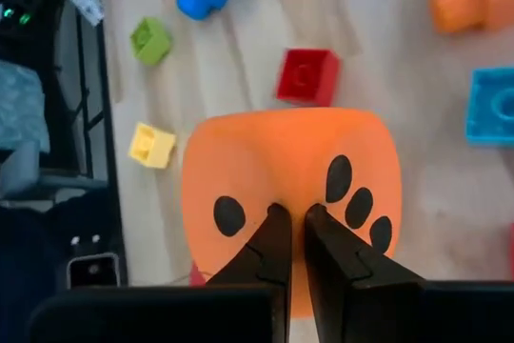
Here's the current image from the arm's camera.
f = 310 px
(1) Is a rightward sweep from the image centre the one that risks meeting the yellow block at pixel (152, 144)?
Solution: no
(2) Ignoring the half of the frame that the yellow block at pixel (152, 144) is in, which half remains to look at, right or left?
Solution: right
